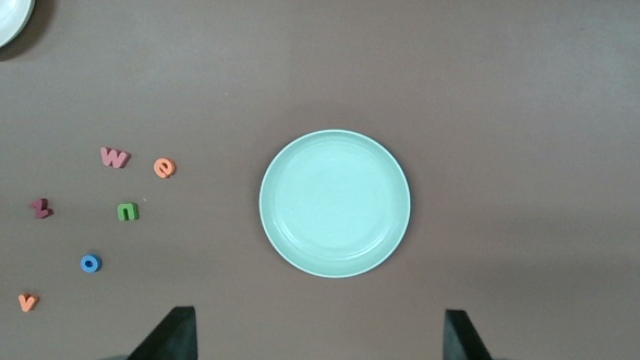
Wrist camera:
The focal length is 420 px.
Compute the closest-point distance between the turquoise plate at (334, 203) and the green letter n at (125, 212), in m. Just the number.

0.179

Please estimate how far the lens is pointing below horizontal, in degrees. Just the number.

79

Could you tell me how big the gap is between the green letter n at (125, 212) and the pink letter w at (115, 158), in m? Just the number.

0.052

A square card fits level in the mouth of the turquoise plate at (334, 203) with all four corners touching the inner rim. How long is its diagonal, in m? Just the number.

0.187

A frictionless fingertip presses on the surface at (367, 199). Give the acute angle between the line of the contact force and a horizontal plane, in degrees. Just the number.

89

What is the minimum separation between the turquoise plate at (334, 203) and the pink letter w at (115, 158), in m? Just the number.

0.190

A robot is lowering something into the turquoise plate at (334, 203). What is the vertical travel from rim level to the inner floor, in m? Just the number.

0.017

